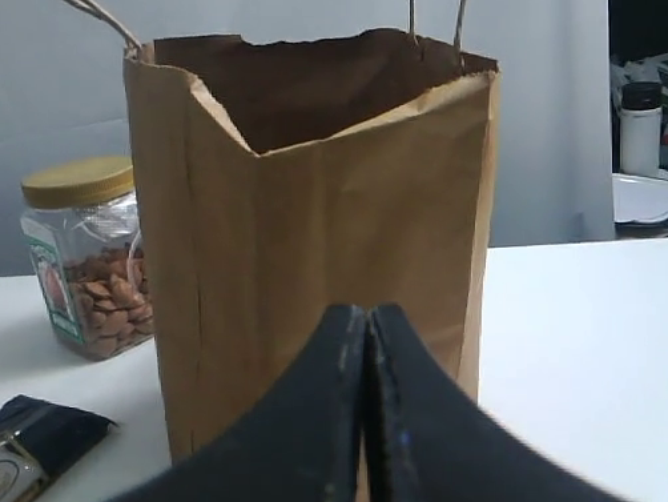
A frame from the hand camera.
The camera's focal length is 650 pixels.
The brown paper bag located at x=317, y=229 appears at a camera distance of 273 millimetres.
The estimated depth of the surface at x=656, y=131 from the camera is 1335 millimetres.
The surface at x=510, y=406 lies at roughly 467 millimetres from the camera.
Looking through the camera, the surface at x=539, y=53 is about 821 millimetres away.
Looking through the camera, the surface at x=425, y=187 is about 281 millimetres away.
From where the picture was taken, the surface at x=170, y=465 is about 445 millimetres away.
In camera coordinates, the surface at x=381, y=312 has a depth of 115 millimetres.
Measured point to point, the brown paper bag located at x=317, y=229 and the surface at x=170, y=465 are 247 millimetres apart.
